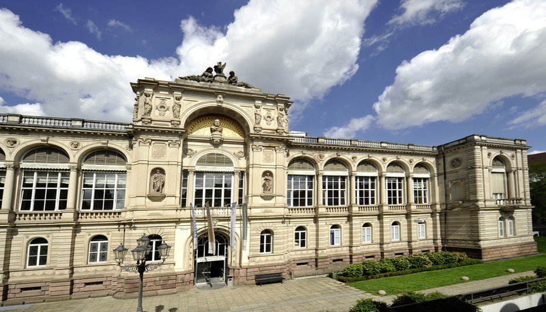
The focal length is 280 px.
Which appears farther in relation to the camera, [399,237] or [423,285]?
[399,237]

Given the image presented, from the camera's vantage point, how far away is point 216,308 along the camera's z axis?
56.4 feet

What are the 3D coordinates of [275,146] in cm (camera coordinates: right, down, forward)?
(18, -86, 2392)

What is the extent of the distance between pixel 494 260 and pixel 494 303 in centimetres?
1588

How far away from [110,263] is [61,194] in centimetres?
617

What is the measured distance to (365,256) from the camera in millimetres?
27781

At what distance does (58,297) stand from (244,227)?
13.3 m

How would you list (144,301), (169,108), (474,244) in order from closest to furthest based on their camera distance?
(144,301), (169,108), (474,244)

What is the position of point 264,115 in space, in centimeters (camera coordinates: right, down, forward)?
(-74, -358, 2431)

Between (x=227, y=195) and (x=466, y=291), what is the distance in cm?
1885

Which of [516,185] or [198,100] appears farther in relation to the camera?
[516,185]

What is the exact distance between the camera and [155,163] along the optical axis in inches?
827

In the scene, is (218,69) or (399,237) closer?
(218,69)

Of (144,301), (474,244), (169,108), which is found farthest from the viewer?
(474,244)

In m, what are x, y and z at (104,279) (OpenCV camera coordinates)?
(-12.15, 8.92, 20.09)

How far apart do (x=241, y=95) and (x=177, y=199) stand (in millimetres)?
9906

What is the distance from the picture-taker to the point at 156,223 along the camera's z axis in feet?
66.8

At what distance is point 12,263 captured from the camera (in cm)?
1866

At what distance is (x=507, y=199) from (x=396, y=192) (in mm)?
11505

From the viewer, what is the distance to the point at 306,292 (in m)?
20.2

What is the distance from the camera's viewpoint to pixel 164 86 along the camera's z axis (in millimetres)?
21844

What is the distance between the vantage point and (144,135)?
21.0 m

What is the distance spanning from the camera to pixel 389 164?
1212 inches
